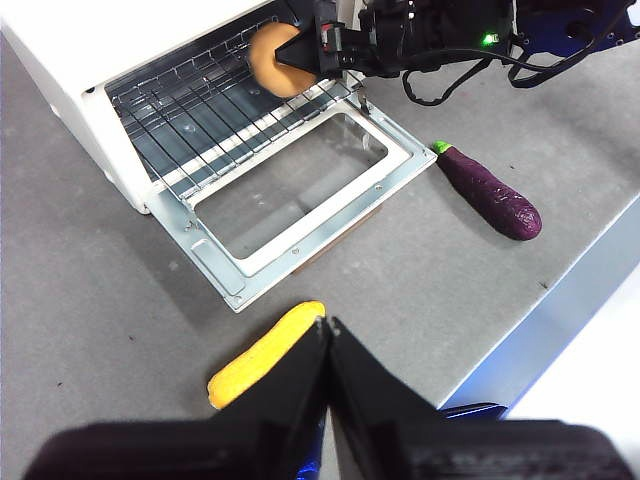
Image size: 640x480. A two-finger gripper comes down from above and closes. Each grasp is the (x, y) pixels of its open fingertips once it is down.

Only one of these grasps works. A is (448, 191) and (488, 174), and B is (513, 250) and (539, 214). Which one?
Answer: A

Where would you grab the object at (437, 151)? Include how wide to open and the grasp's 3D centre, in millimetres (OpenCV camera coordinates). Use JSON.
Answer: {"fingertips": [[442, 194], [491, 169]], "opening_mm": 76, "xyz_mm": [170, -72, 552]}

